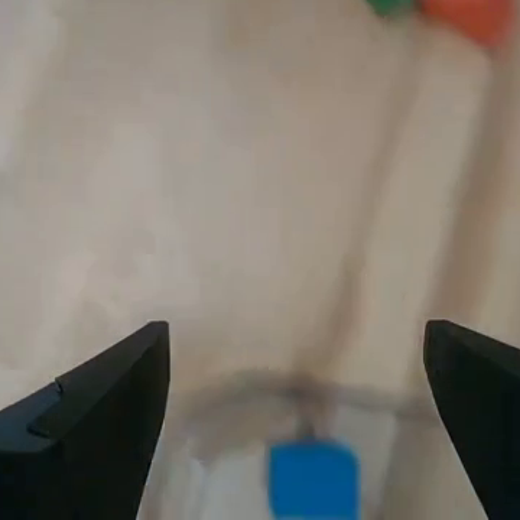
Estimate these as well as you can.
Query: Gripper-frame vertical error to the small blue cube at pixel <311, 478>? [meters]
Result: down: 0.102
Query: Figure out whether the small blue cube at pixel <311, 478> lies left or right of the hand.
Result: right
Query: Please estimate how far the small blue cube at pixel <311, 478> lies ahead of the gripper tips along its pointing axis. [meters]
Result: 0.064
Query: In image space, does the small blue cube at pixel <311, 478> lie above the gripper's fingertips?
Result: no
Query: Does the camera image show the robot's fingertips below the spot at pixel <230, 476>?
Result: no
